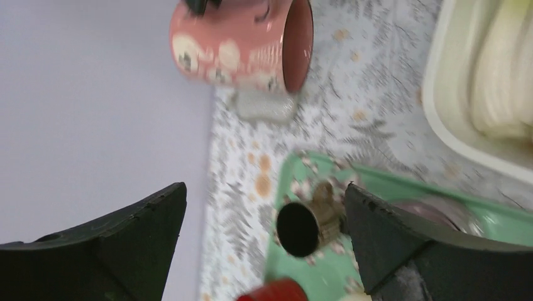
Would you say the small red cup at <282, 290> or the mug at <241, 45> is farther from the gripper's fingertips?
small red cup

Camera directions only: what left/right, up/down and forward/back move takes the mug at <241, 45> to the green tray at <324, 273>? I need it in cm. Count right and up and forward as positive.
10.3, -26.1, 16.9

